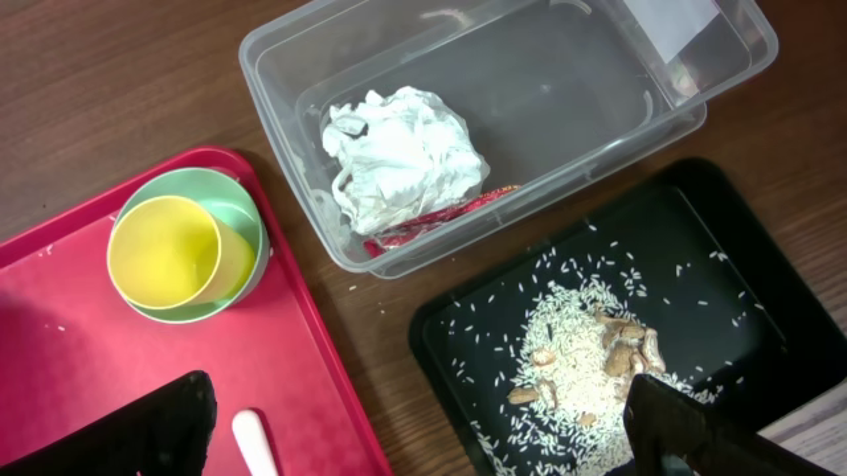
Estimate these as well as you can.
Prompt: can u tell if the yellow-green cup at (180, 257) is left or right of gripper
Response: Left.

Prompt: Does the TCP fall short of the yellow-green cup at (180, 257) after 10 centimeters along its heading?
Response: Yes.

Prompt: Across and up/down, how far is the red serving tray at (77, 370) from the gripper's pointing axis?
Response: 28.5 centimeters left, 17.7 centimeters down.

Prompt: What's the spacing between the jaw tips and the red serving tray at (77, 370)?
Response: About 39.1 centimeters.

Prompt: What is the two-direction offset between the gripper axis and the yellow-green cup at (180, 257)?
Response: 18.5 centimeters left, 7.9 centimeters down.

